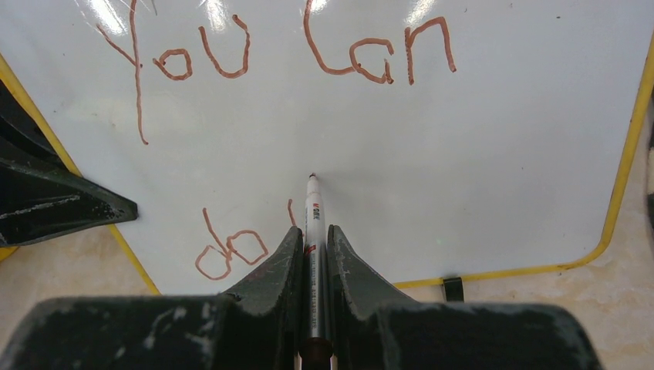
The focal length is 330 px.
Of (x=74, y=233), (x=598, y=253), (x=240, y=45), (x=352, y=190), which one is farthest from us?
(x=74, y=233)

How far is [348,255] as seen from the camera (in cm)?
11.0

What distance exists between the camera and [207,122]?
0.644 feet

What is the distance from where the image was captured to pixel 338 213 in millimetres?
228

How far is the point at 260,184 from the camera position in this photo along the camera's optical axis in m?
0.22

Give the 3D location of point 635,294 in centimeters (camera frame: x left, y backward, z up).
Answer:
(-23.3, -24.9, -8.1)

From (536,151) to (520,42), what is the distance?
2.66 inches

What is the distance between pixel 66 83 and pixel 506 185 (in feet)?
0.89

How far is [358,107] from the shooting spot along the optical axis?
188mm

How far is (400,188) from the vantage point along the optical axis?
217 millimetres

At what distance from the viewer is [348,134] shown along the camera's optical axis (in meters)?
0.20

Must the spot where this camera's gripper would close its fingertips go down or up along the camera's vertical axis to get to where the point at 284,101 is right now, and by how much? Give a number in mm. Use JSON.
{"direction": "up", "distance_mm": 69}

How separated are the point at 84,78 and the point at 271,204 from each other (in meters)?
0.13

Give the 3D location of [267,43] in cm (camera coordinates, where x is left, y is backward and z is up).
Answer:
(3.1, -17.2, 7.4)

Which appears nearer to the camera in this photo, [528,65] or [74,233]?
[528,65]

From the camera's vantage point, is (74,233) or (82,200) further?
(74,233)

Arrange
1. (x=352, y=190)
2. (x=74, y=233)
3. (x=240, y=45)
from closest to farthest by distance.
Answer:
(x=240, y=45)
(x=352, y=190)
(x=74, y=233)

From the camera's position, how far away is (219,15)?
16.6 centimetres

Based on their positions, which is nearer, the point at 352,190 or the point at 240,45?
the point at 240,45

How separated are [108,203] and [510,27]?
10.53 inches

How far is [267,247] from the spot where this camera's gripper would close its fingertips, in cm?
10.9

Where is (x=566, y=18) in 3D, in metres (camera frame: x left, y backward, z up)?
(-0.118, -0.162, 0.083)

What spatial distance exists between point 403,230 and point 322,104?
0.11 meters

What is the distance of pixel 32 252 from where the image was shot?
0.38m

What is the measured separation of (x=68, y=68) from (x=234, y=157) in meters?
0.10

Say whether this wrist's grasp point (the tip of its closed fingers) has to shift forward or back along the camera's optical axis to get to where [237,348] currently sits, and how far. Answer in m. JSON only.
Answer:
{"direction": "back", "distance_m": 0.107}

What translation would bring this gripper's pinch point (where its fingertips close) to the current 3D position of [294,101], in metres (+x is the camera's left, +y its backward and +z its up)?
(0.014, -0.039, 0.069)
